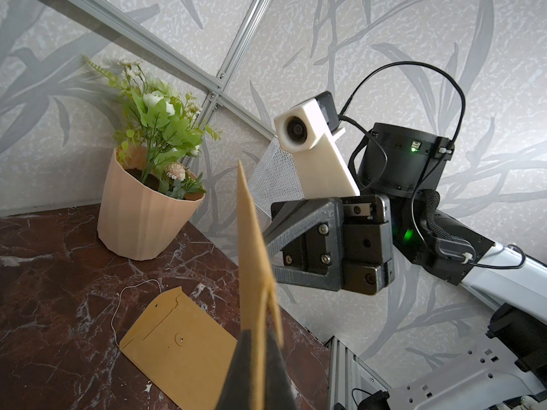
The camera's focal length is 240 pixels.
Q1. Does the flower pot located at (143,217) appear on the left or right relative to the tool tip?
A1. Left

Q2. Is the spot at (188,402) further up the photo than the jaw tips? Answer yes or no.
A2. No

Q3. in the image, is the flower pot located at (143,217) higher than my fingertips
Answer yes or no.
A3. Yes

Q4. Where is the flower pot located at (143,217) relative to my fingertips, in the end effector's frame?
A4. Left: 222 mm, down: 134 mm, forward: 340 mm

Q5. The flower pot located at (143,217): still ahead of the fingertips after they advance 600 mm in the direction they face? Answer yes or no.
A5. No

